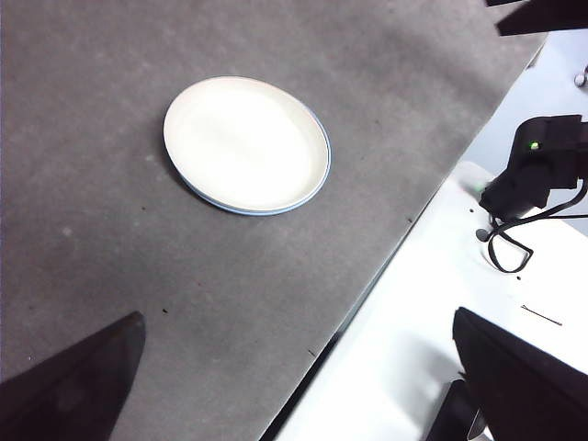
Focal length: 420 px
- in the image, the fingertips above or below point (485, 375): above
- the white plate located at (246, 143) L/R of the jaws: left
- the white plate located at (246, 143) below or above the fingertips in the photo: above
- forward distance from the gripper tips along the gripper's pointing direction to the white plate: 43.6 centimeters
